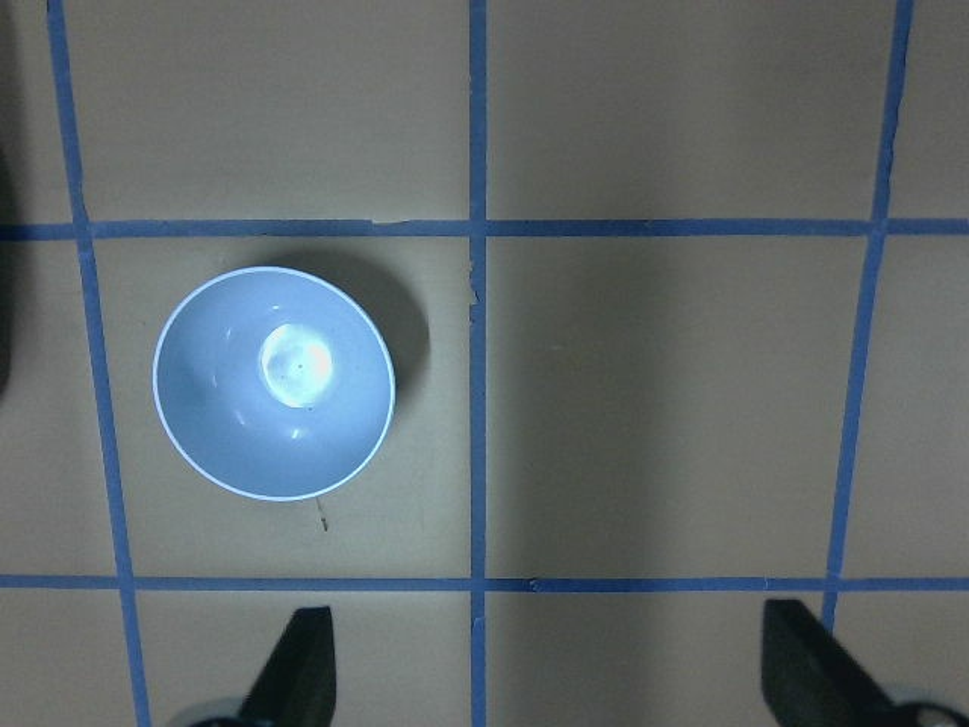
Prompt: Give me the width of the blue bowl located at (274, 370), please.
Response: 13 cm

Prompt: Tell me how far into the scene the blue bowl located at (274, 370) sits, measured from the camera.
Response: 44 cm

